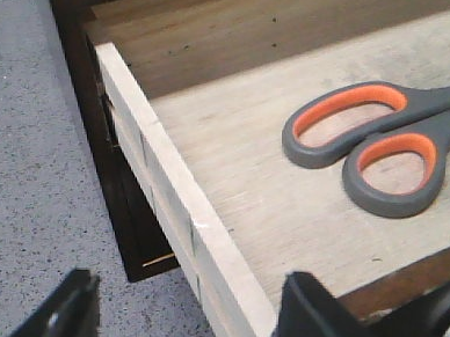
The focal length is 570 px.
> Should someone who says the scissors appears left of the gripper in the wrist camera view be corrected?
yes
> If a vertical line through the gripper splits the frame and I delete the piece lacking the scissors, is it the right or left piece that gets deleted?
left
